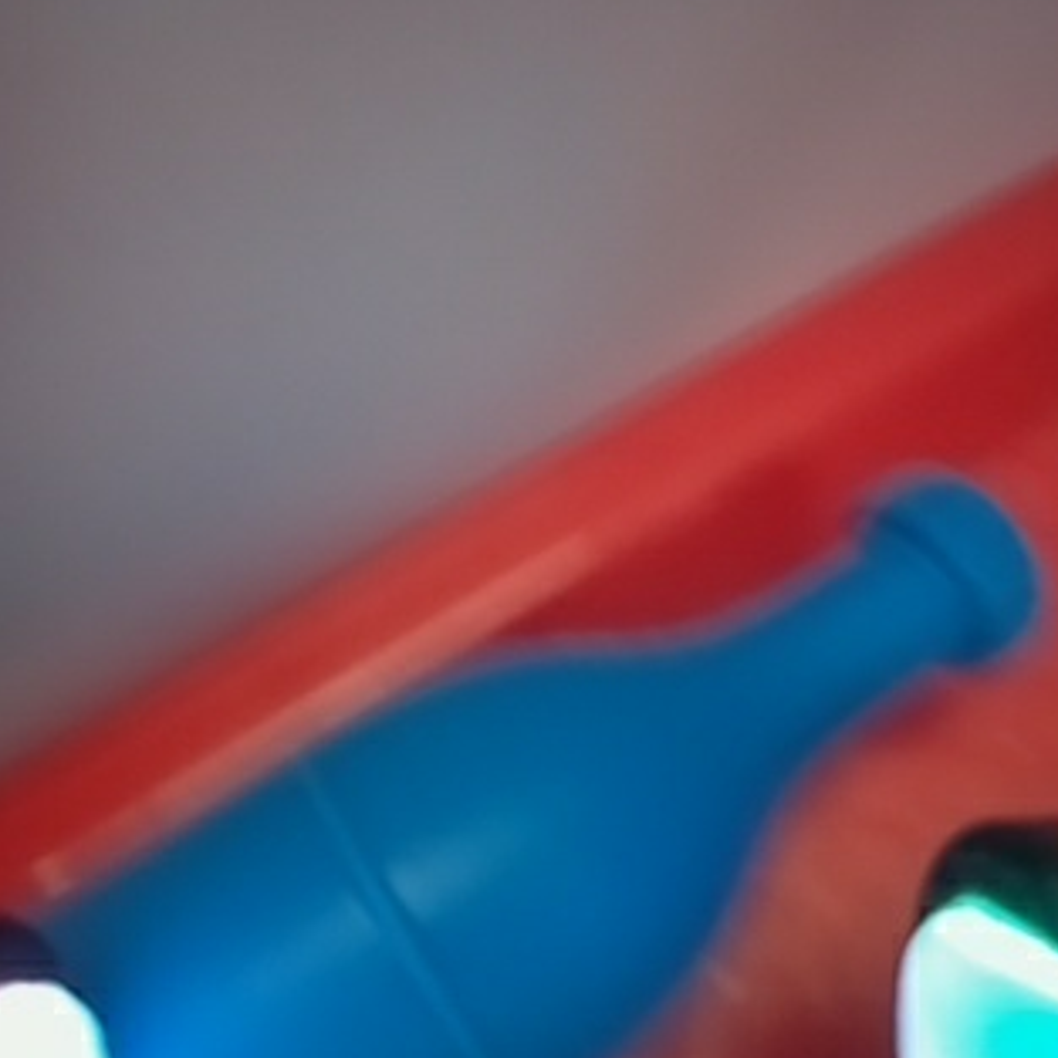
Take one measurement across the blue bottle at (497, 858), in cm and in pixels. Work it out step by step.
Actual size ≈ 3.0 cm
Opposite edges: (399, 702), (621, 1053)
Apparent size = √((621 - 399)² + (1053 - 702)²) = 415 px
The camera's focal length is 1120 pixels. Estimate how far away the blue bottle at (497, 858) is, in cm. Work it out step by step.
Distance from the camera = focal length · actual size / apparent size = 1120 · 3.0 / 415 = 8.1 cm
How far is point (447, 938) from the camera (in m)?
0.074
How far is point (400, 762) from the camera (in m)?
0.078
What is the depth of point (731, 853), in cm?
8.1
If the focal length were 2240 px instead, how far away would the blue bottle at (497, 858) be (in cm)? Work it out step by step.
Distance from the camera = focal length · actual size / apparent size = 2240 · 3.0 / 415 = 16.2 cm
